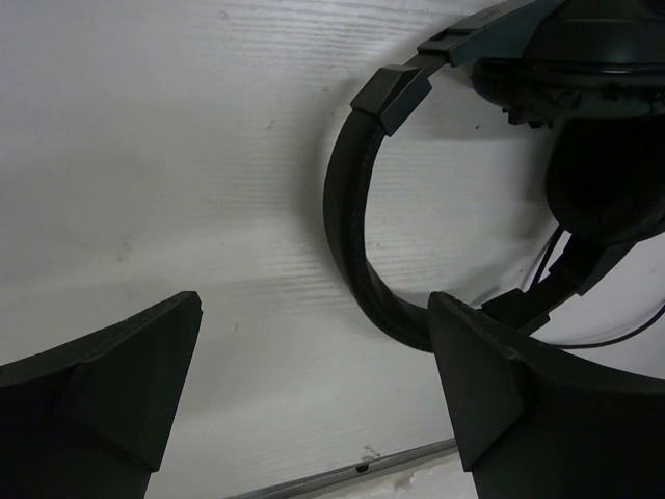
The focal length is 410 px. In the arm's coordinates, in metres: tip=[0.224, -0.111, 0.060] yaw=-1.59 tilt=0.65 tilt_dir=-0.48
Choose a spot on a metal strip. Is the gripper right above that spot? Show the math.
Metal strip: pixel (342, 475)
Where the gripper would land: (284, 252)
Error right in the image ~ 0.033 m
Error up in the image ~ -0.162 m
Image right, in the arm's axes = (cos(yaw), sin(yaw)) = (cos(-1.59), sin(-1.59)) = (-0.019, -1.000)
Image up, in the arm's axes = (-sin(yaw), cos(yaw)) = (1.000, -0.019)
Move = error right * image right + error up * image up = 0.033 * (-0.019, -1.000) + (-0.162) * (1.000, -0.019) = (-0.163, -0.030) m
New position = tip + move = (0.224, -0.111) + (-0.163, -0.030) = (0.061, -0.141) m
Length of the move = sqrt((-0.163)**2 + (-0.030)**2) = 0.166 m
Lined up (within 0.02 m)? 0.166 >= 0.02, so no
